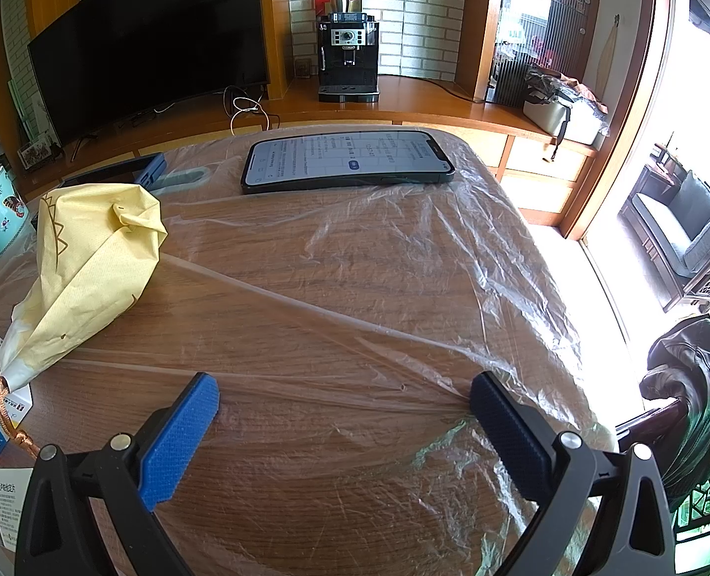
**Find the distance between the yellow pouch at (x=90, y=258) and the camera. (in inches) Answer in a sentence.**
That's 3.7 inches.

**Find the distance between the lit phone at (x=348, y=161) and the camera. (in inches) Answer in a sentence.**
That's 7.7 inches.

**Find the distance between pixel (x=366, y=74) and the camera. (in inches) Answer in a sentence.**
That's 36.8 inches.

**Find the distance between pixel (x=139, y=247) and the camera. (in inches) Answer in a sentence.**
That's 4.7 inches.

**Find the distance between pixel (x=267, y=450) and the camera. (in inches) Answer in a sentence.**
That's 3.8 inches.

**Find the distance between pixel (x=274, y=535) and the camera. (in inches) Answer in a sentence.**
That's 3.1 inches.

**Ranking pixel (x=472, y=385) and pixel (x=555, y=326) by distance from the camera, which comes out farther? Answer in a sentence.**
I'd go with pixel (x=555, y=326).

